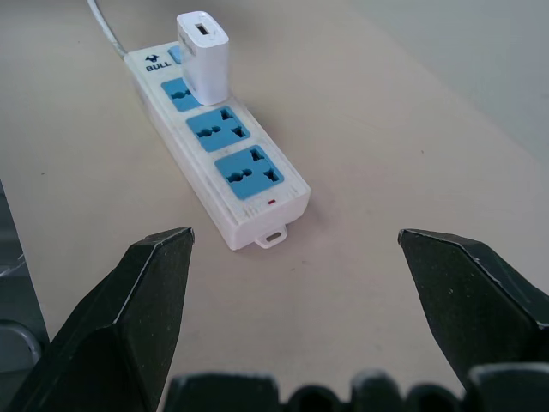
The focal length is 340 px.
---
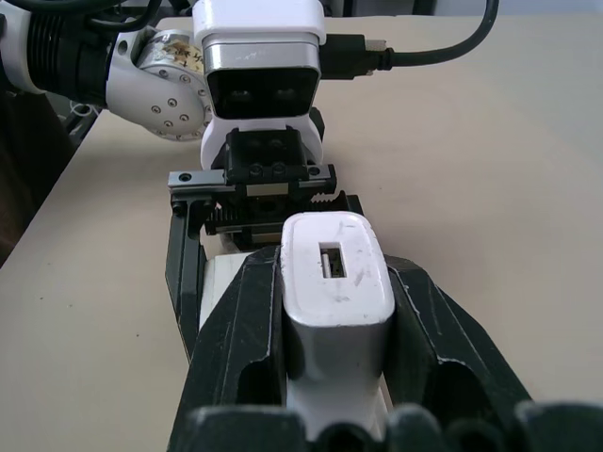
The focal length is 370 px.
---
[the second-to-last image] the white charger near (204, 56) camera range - 21 cm
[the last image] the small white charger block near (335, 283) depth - 8 cm
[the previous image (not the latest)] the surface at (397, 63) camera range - 36 cm
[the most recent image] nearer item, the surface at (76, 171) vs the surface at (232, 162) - the surface at (232, 162)
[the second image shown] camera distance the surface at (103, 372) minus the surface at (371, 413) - 6 cm
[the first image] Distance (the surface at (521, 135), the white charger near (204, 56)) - 31 cm
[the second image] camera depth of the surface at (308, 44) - 13 cm
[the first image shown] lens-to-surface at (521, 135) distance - 33 cm
